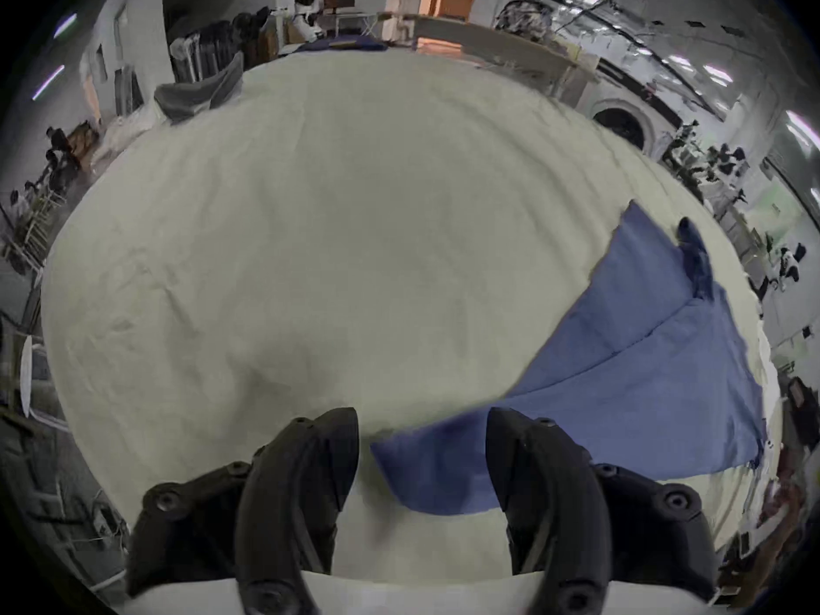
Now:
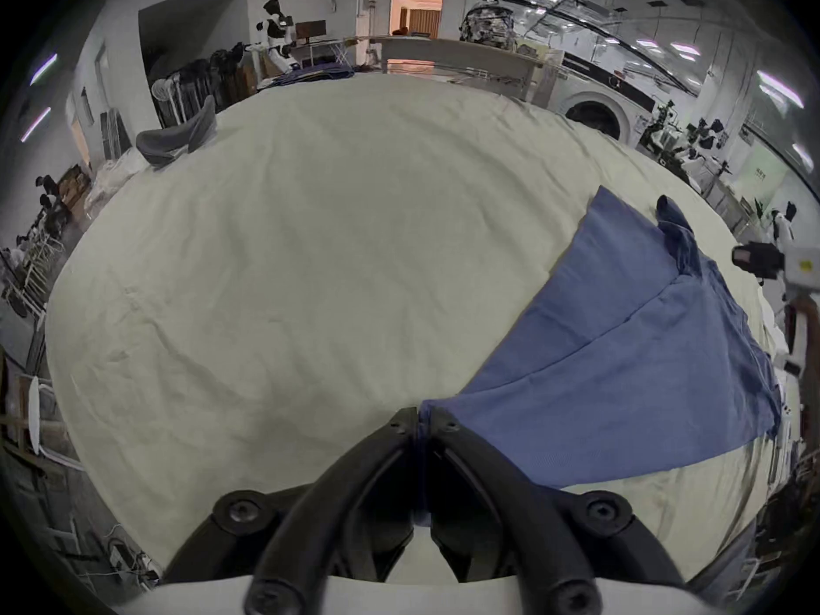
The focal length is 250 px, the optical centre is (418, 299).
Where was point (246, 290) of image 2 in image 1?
[274, 261]
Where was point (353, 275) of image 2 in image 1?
[398, 257]
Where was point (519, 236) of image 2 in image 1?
[559, 238]
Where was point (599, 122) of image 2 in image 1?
[624, 129]
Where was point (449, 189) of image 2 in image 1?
[494, 180]
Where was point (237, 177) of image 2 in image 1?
[265, 138]
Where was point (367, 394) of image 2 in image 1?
[410, 386]
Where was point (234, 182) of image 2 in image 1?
[262, 143]
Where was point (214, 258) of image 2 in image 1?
[237, 222]
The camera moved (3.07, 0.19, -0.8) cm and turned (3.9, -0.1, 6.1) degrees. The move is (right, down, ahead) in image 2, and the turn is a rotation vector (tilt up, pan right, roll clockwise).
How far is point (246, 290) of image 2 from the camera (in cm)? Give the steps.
In image 1: (274, 261)
Lens distortion: too large to triangulate
Estimated depth ≈ 15.8 cm
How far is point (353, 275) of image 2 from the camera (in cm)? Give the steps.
In image 1: (398, 257)
Lens distortion: small
Without the rotation = (398, 257) rotated by (-3.9, 0.1, -6.1) degrees = (395, 277)
Disparity in x = 395 - 353 = 42 px
Pixels from centre = 395 - 418 = -23 px
Depth = (focal length * move right - pixels from centre * move ahead) / disparity = (250 * 3.07 - (-23) * (-0.8)) / 42 = (767.5 - 18.4) / 42 = 749.1 / 42 = 17.8 cm
